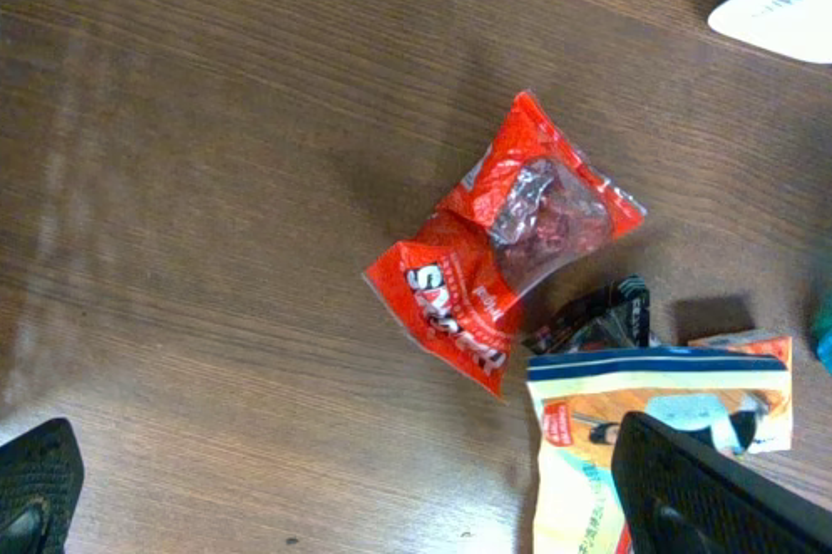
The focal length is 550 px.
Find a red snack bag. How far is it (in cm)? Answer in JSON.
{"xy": [534, 210], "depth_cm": 30.8}
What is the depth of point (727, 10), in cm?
30.6
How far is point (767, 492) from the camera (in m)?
0.066
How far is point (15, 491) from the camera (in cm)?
7.7
